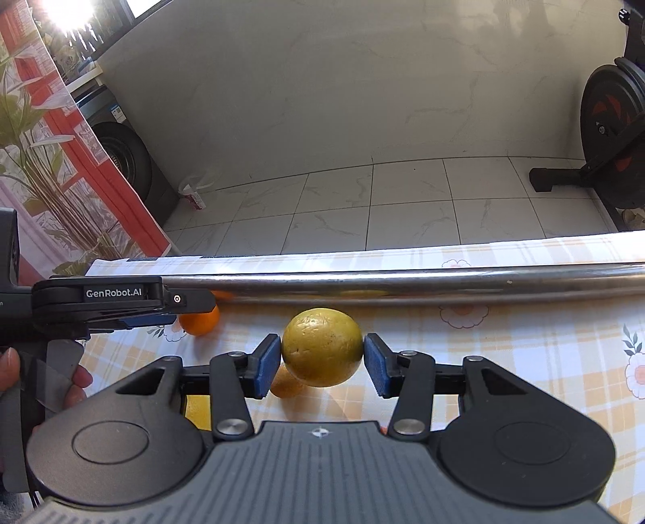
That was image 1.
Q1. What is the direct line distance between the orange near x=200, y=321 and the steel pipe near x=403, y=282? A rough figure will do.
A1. Around 172 mm.

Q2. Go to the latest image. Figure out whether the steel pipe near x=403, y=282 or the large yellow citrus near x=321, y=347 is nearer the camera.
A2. The large yellow citrus.

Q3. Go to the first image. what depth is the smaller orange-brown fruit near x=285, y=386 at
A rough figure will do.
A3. Around 194 mm.

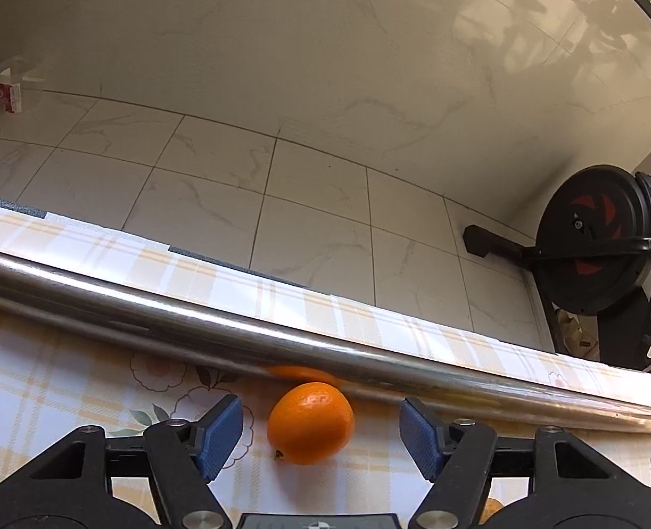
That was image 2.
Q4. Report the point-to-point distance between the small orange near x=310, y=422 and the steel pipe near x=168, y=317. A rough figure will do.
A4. Around 76 mm.

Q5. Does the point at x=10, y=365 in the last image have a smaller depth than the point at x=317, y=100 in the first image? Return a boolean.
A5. True

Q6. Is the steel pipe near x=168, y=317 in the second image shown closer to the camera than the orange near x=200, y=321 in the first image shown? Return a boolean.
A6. True

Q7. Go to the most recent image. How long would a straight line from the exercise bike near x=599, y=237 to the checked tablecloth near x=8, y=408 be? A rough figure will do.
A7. Around 1224 mm.

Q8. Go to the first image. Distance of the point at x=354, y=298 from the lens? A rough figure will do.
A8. Around 224 mm.

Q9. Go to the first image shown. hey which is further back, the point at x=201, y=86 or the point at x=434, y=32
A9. The point at x=201, y=86.

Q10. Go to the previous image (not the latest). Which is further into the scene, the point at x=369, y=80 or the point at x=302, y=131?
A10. The point at x=302, y=131.

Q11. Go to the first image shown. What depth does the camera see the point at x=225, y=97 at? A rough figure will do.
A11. Around 1072 mm.

